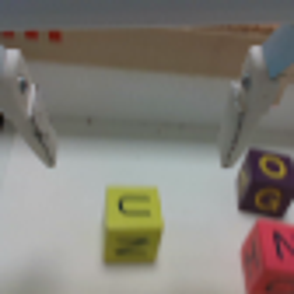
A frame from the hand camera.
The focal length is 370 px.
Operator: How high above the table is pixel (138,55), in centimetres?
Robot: approximately 8 centimetres
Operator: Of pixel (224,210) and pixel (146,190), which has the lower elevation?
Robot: pixel (224,210)
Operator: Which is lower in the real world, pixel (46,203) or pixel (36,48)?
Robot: pixel (46,203)
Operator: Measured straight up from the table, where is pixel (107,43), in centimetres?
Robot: approximately 9 centimetres
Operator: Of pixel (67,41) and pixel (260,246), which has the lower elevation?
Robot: pixel (260,246)
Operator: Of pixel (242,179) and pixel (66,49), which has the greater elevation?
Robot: pixel (66,49)
